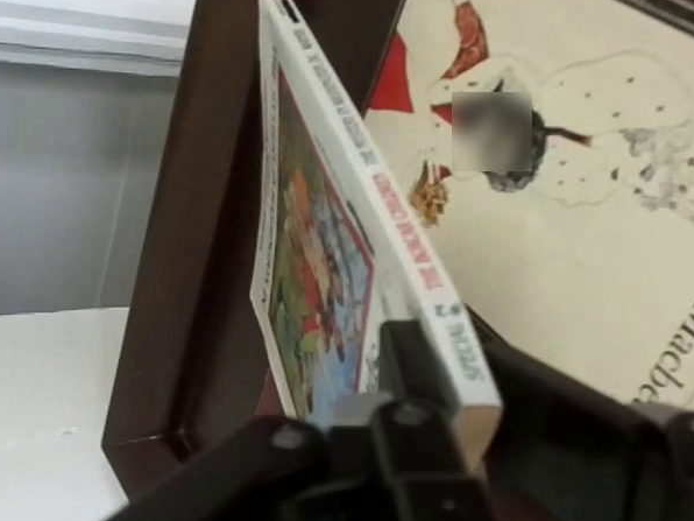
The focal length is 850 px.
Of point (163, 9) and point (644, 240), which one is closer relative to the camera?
point (644, 240)

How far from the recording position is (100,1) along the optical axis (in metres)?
1.370

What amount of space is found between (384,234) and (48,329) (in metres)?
0.470

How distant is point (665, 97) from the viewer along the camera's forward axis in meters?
0.221

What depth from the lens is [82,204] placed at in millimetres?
1596

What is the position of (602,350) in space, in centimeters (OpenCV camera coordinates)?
(6.8, 2.4, 23.5)

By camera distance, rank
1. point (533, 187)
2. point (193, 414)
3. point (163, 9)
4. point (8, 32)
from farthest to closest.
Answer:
point (163, 9) > point (8, 32) > point (193, 414) > point (533, 187)

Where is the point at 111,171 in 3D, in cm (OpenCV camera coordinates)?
(-44.6, -16.7, 159.3)

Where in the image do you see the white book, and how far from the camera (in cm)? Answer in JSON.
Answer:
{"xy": [636, 188], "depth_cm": 22.7}

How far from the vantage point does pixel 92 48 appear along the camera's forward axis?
1307mm

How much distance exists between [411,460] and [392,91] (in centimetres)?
20.5

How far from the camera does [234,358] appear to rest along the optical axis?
0.412 meters

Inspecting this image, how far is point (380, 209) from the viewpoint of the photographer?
0.615ft

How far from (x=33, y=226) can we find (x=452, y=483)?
5.174 feet

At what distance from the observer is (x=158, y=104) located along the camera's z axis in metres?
1.571

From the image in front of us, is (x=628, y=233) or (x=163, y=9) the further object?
(x=163, y=9)

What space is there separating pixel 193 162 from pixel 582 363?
21.1 centimetres

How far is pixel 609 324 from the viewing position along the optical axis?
9.16 inches
